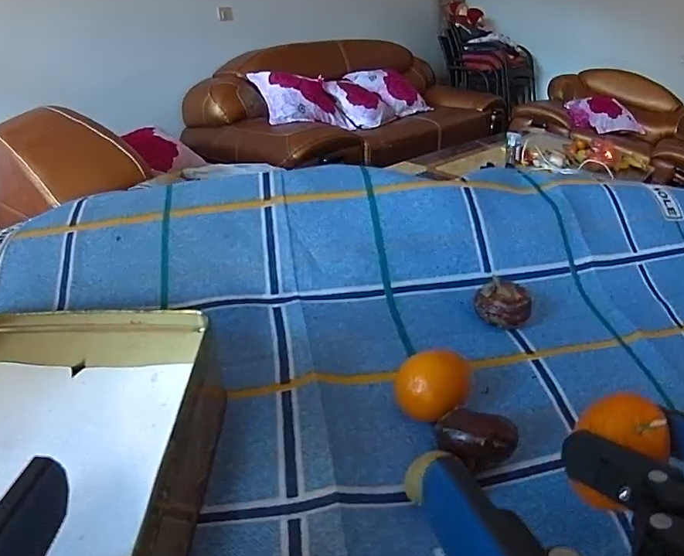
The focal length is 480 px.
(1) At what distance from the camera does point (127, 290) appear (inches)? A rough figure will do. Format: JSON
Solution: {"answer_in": 12}
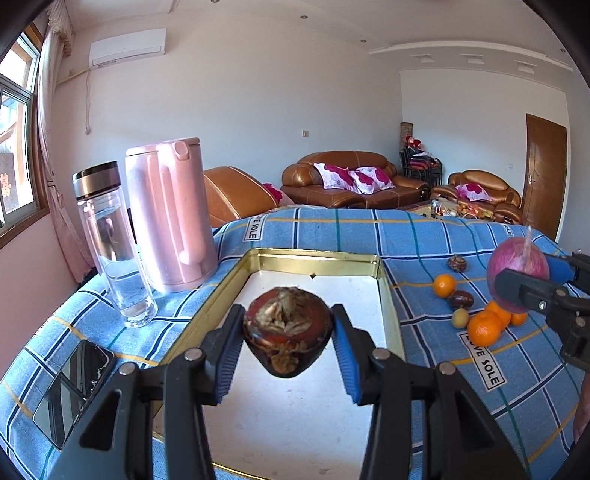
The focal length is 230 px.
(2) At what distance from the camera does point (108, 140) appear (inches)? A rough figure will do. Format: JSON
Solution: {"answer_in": 59}
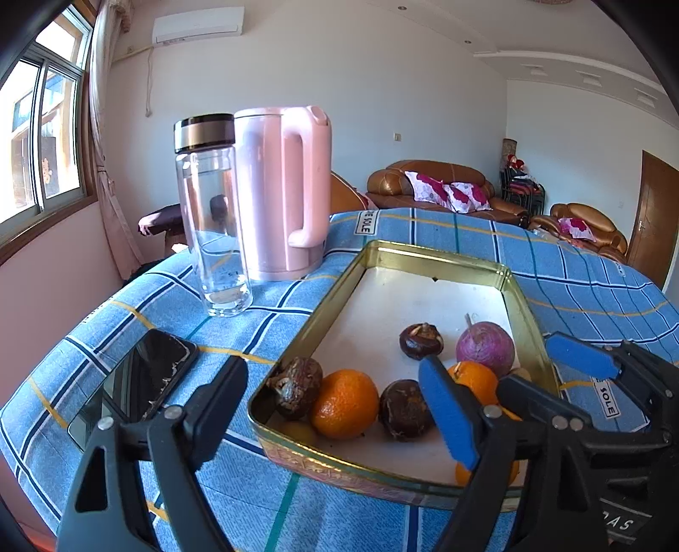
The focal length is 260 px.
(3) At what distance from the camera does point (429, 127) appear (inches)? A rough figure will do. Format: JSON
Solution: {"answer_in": 101}
